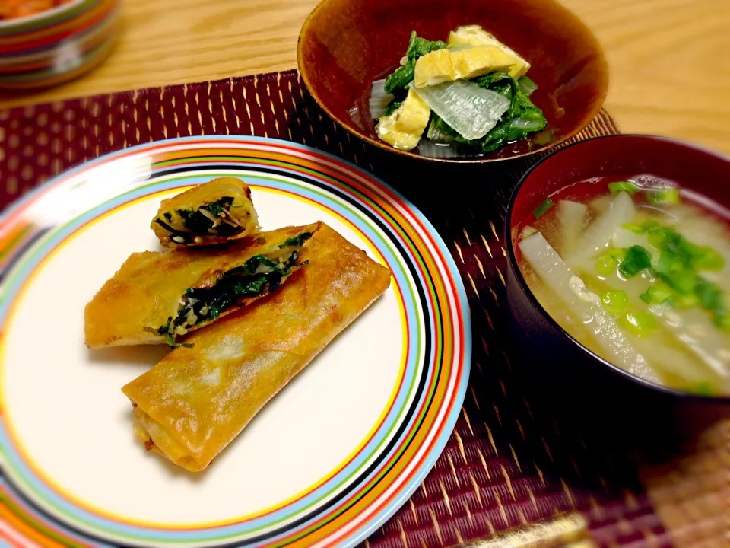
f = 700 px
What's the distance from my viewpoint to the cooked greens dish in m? about 0.334m
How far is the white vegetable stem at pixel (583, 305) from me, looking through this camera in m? about 0.243m
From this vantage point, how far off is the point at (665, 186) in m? about 0.276m
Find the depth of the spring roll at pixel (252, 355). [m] about 0.256m
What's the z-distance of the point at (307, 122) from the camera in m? about 0.355m
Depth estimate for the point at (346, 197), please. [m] about 0.312m
